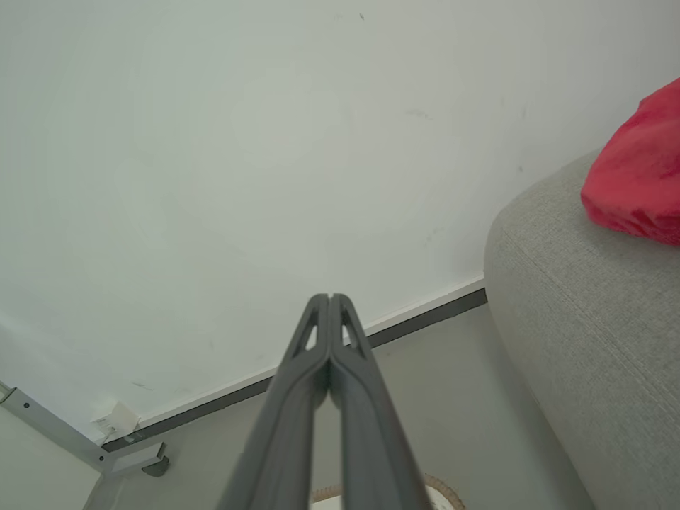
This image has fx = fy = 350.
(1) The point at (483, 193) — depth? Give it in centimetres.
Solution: 65.4 cm
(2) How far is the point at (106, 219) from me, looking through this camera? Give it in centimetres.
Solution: 67.3 cm
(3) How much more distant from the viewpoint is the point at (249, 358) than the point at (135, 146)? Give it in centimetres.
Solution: 22.7 cm
